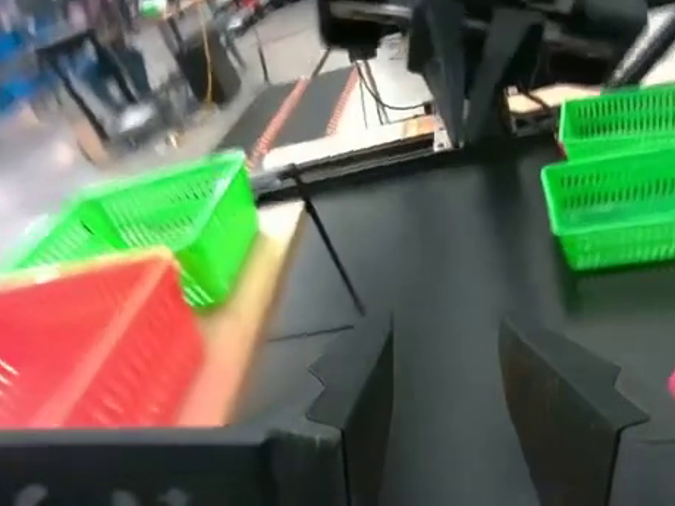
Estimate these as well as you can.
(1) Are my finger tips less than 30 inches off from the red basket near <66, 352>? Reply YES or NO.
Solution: YES.
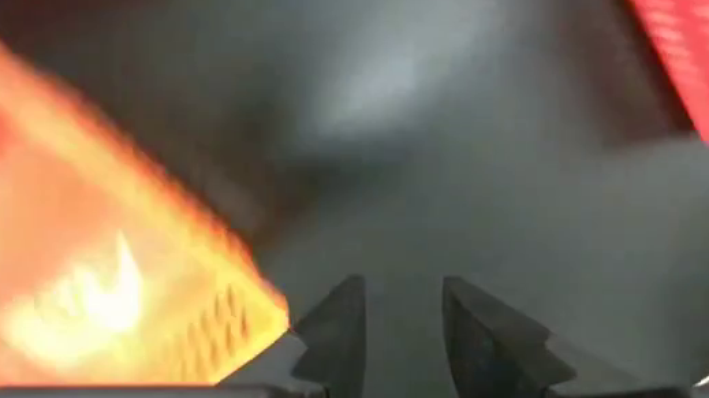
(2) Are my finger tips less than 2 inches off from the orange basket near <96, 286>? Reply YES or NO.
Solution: NO.
